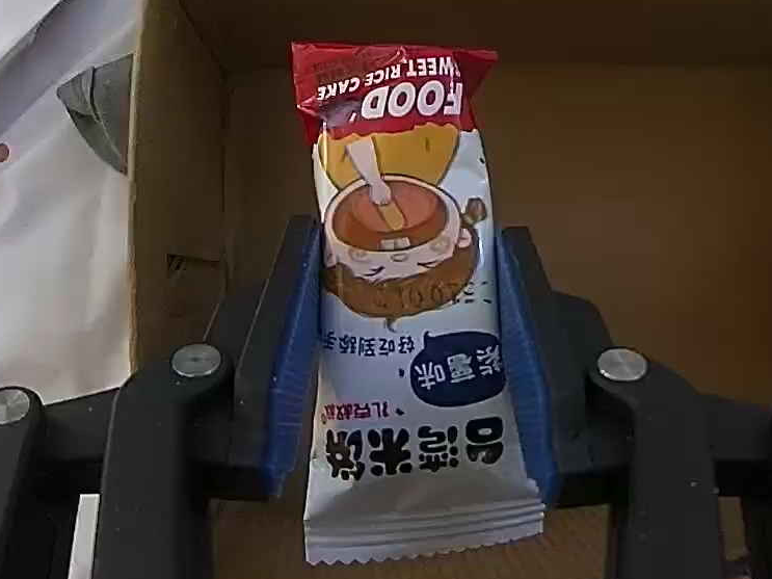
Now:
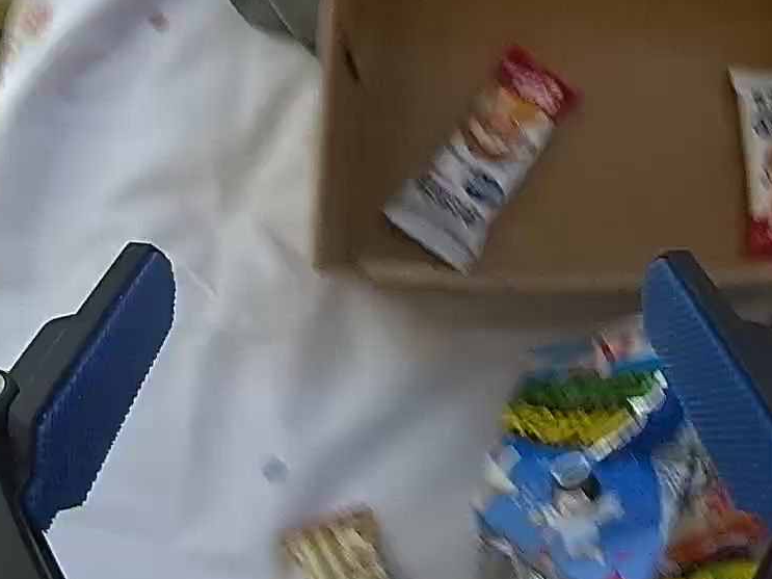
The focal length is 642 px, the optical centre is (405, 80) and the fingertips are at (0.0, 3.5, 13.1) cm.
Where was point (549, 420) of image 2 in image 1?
out of view
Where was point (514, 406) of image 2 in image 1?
out of view
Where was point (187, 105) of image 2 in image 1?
[35, 269]
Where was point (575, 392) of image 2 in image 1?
out of view
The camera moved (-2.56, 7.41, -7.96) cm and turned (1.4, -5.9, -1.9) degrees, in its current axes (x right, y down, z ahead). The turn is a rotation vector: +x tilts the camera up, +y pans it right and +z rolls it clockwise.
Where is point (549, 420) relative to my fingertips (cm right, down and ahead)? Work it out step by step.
Same point in image 1: out of view, so can't triangulate
Depth ≈ 19.1 cm
Right of the camera ≈ 4.8 cm
Down from the camera ≈ 11.5 cm
From the fingertips = (right, down, depth) - fingertips = (4.8, 11.5, 19.1) - (0.0, 3.5, 13.1) = (4.8, 8.0, 6.0) cm
Is that point where the fingertips would close? no
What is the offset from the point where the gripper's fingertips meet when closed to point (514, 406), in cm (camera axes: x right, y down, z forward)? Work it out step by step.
Same point in image 1: out of view, so can't triangulate
Depth ≈ 21.2 cm
Right of the camera ≈ 4.0 cm
Down from the camera ≈ 12.0 cm
From the fingertips = (right, down, depth) - fingertips = (4.0, 12.0, 21.2) - (0.0, 3.5, 13.1) = (4.0, 8.5, 8.1) cm
Is that point where the fingertips would close? no
